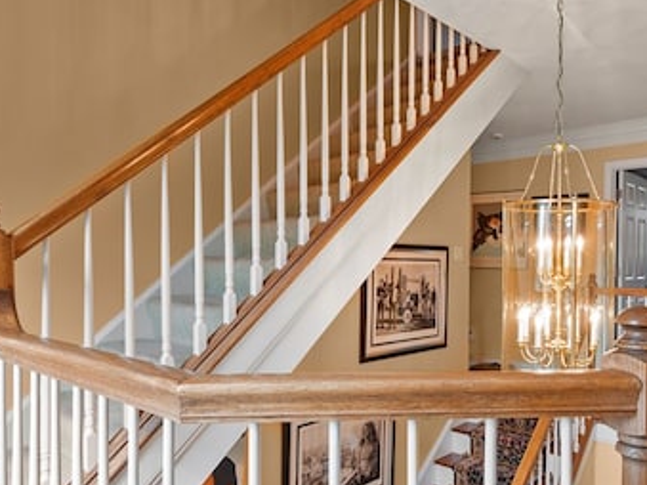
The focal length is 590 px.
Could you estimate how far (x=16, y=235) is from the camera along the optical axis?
1.67 m

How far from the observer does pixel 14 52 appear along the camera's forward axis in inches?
107

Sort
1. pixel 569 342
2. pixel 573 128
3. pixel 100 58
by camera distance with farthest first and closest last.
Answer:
pixel 573 128 → pixel 100 58 → pixel 569 342

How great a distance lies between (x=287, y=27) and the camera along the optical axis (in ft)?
12.8

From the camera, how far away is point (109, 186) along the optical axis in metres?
1.88

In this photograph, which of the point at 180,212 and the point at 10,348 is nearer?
the point at 10,348

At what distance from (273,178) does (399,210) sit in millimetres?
1034

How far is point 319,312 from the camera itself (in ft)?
7.99

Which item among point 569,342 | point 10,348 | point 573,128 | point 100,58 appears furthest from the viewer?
point 573,128

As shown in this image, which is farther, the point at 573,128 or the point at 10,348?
the point at 573,128

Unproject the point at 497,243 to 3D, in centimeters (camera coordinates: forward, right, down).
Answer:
(614, 188, 1)

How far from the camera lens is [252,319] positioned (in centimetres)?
221

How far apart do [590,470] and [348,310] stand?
2.02 m

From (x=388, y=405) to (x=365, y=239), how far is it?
6.25ft

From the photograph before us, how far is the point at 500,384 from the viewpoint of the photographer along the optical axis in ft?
2.44

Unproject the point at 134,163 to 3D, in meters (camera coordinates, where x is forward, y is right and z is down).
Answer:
(1.95, -0.58, -0.24)

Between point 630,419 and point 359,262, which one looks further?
point 359,262

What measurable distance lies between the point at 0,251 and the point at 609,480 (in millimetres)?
3770

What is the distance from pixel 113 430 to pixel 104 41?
1850 millimetres

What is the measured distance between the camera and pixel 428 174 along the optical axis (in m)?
2.99

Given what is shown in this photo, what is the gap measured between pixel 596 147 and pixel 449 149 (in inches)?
112

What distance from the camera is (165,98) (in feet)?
10.6

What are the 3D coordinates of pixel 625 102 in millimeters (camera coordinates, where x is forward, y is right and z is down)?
(4378, 2360, -1096)
